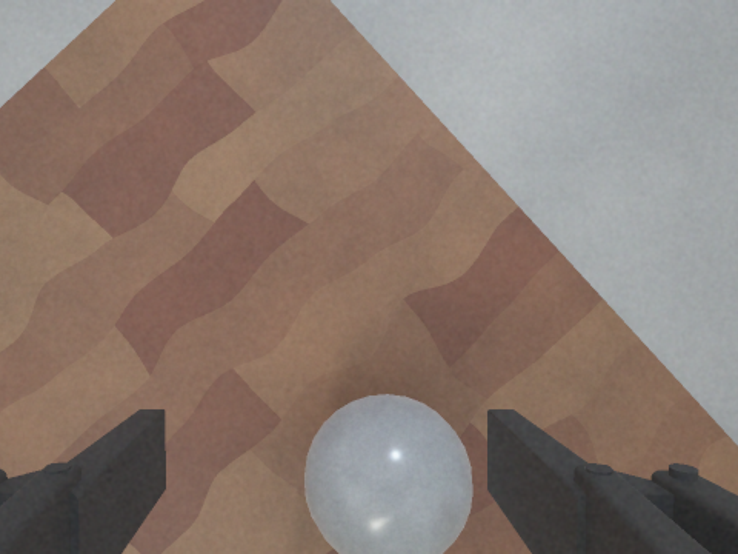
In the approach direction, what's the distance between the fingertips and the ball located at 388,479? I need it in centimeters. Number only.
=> 2.7
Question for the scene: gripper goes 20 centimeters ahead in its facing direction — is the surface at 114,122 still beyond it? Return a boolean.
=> False
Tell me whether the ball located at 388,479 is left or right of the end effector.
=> right
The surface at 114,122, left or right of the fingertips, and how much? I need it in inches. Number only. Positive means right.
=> -3.5
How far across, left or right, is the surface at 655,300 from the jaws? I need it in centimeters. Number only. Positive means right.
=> +14.0
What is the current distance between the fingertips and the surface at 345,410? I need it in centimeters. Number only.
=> 5.4
